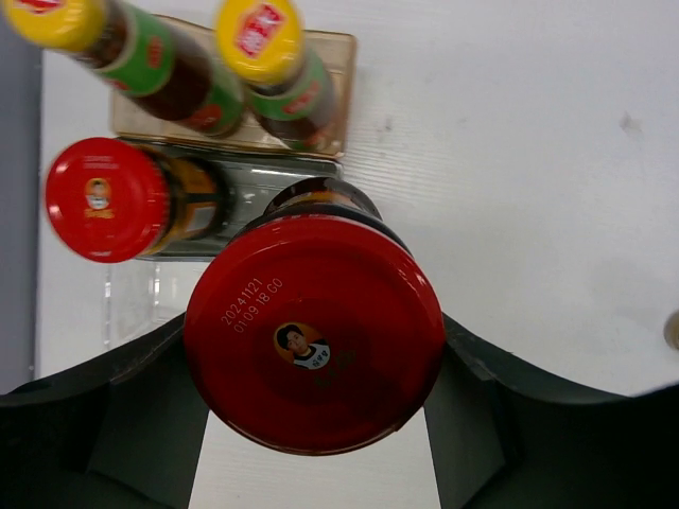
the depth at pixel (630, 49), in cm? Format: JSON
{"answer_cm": 31.6}
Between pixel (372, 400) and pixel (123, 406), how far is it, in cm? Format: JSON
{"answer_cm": 5.7}
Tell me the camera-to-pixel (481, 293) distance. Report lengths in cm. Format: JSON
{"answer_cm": 34.9}
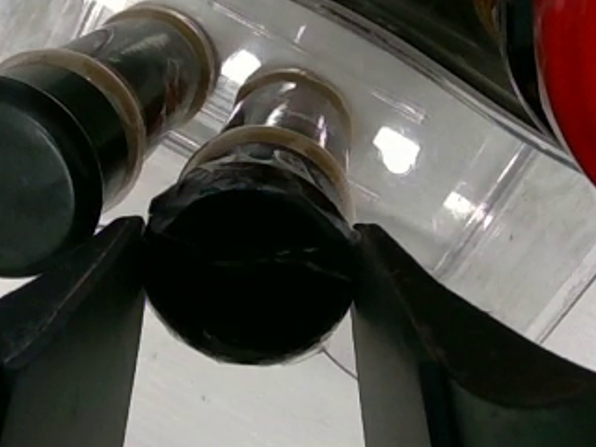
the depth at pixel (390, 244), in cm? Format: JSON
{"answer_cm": 12.9}
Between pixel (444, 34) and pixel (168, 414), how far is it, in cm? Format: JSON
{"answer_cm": 17.4}
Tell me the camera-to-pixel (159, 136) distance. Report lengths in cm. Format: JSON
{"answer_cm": 17.8}
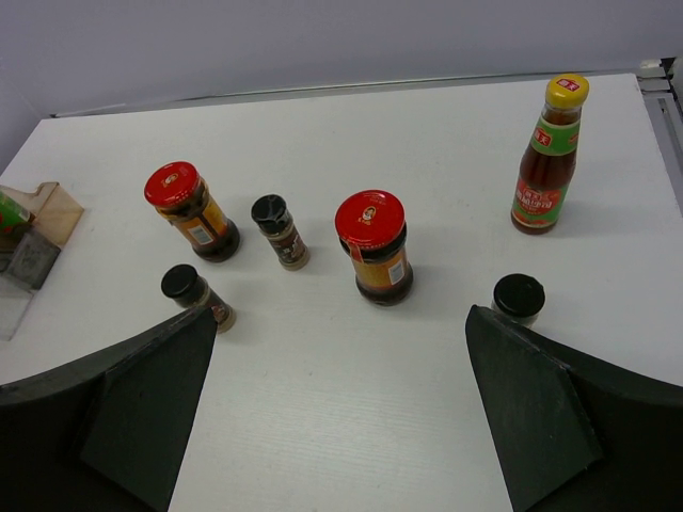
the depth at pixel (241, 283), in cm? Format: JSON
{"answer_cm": 54.4}
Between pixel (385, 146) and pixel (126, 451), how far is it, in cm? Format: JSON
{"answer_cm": 58.0}
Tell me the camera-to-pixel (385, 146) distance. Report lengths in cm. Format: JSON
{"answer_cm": 62.2}
